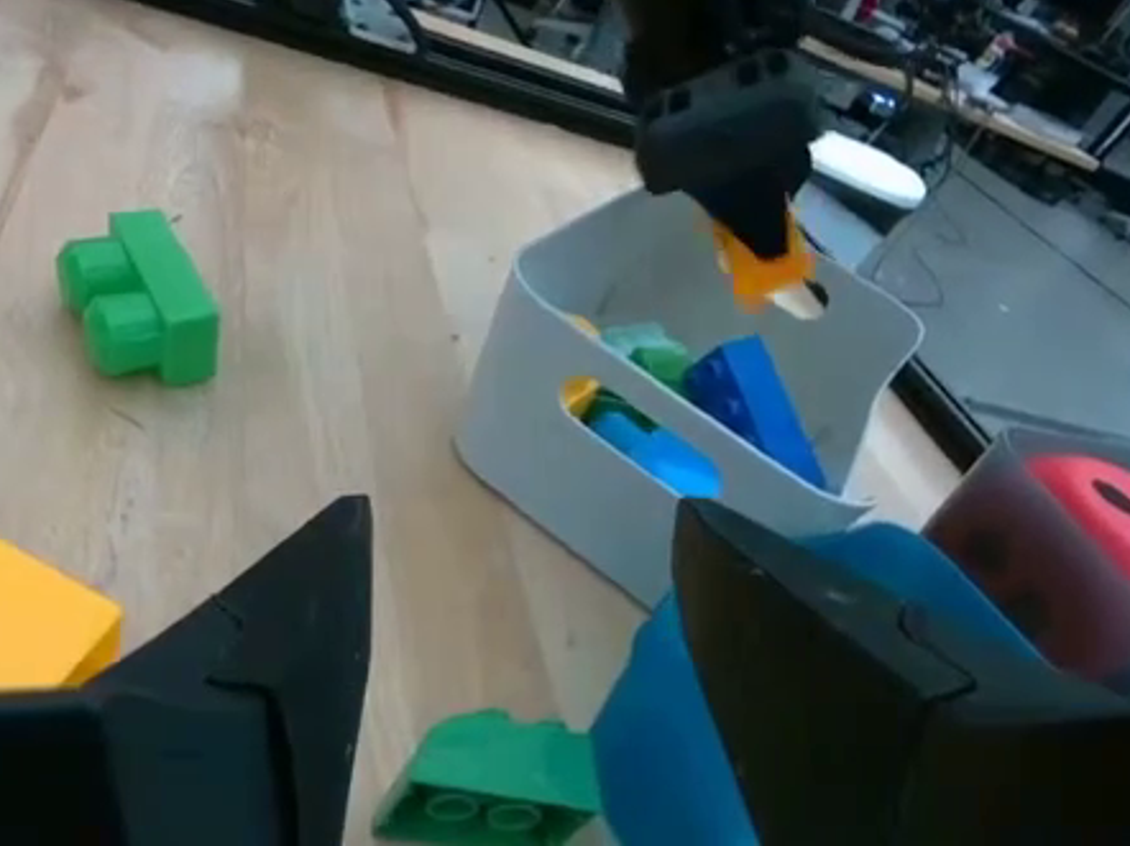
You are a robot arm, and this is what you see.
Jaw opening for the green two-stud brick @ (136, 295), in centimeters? ~4 cm.
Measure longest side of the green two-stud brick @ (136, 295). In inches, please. ~2 in.
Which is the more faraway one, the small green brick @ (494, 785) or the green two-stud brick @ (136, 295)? The green two-stud brick.
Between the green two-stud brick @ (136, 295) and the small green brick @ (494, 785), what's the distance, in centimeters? ~19 cm.
